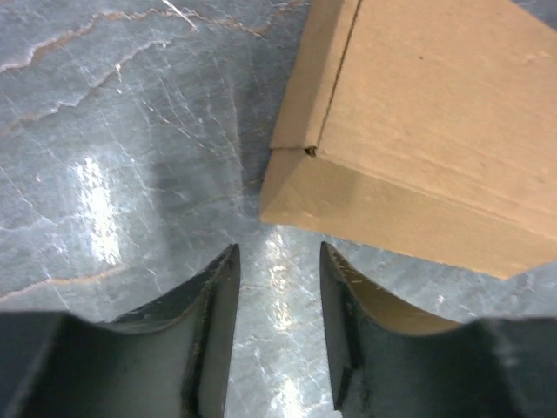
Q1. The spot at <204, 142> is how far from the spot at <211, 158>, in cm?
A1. around 0.9 cm

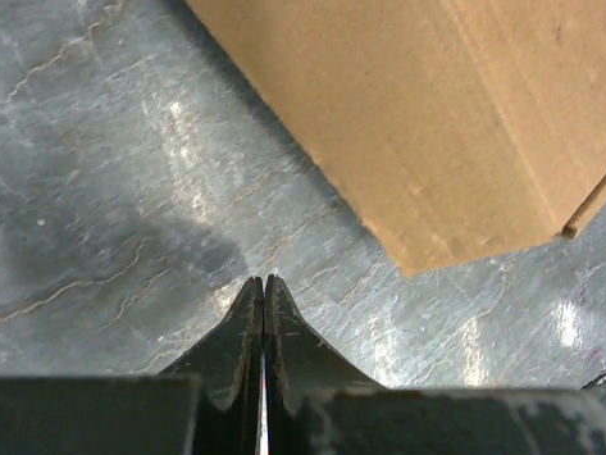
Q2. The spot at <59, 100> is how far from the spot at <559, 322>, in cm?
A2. around 24.8 cm

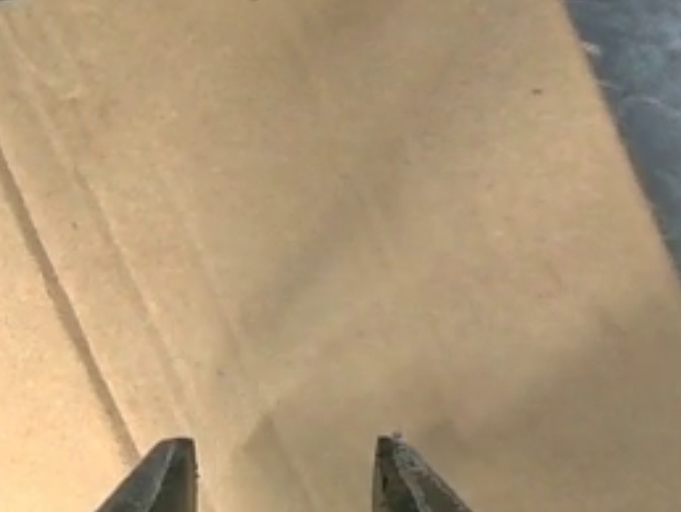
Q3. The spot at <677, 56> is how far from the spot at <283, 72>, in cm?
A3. around 7.9 cm

